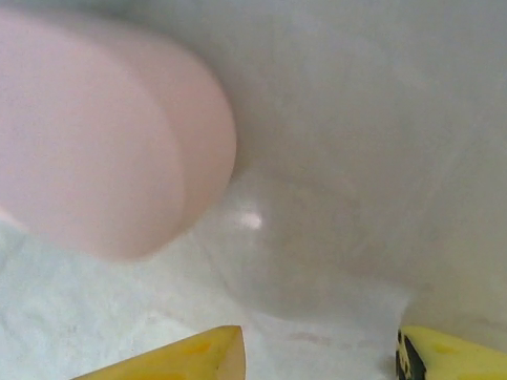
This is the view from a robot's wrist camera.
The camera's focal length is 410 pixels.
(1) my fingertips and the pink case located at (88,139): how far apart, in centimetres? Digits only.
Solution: 6.4
